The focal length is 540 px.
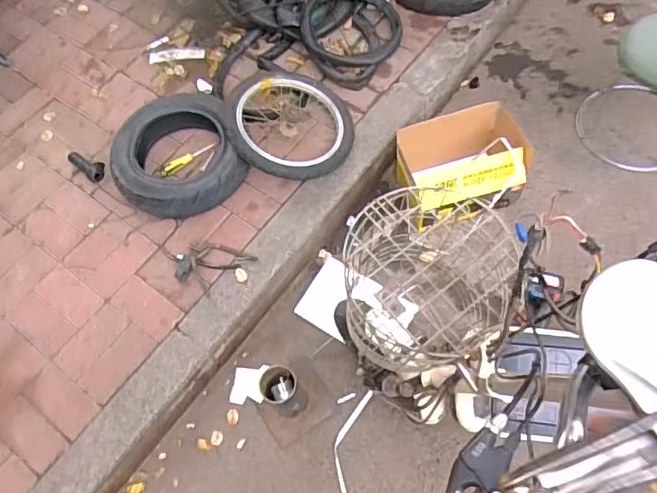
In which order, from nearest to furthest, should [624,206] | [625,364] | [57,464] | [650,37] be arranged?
[625,364] → [57,464] → [650,37] → [624,206]

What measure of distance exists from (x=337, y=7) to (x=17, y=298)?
1.300m

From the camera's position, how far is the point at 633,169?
5.240ft

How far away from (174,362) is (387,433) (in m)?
0.562

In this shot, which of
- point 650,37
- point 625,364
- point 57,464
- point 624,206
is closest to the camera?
point 625,364

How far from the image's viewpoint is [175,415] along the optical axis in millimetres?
1373

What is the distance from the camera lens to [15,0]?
1.926 m

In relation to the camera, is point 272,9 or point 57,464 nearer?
point 57,464

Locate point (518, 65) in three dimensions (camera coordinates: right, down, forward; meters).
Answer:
(0.656, -0.624, 1.860)

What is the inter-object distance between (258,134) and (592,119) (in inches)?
40.47

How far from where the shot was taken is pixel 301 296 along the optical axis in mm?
1542

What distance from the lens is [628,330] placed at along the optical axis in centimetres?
44.0

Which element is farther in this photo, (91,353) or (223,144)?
(223,144)

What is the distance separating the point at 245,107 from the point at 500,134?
73.2cm

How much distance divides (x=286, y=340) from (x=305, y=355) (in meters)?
0.072

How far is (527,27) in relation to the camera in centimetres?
191.5

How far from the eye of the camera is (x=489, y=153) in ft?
5.049

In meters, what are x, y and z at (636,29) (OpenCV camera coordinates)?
(0.809, -0.569, 1.414)

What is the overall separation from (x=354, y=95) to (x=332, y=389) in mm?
882

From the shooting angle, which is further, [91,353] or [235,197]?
[235,197]

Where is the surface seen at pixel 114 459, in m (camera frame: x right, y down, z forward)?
(-0.502, 0.500, 1.263)

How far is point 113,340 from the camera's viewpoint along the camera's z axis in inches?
54.58

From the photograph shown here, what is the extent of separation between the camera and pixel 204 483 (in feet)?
4.380
